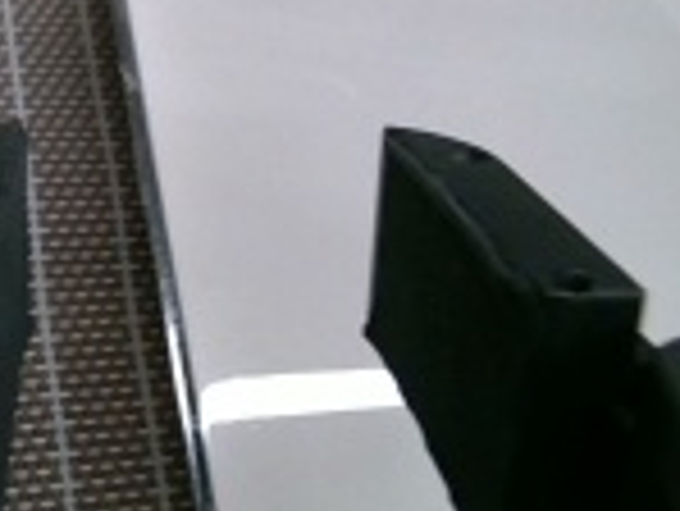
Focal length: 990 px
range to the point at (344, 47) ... 0.17 meters
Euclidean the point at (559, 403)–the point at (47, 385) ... 0.07 meters
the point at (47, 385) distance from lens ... 0.13 meters
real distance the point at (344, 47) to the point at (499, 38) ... 0.03 meters
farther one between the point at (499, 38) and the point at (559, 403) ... The point at (499, 38)
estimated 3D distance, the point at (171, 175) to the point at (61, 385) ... 0.04 meters
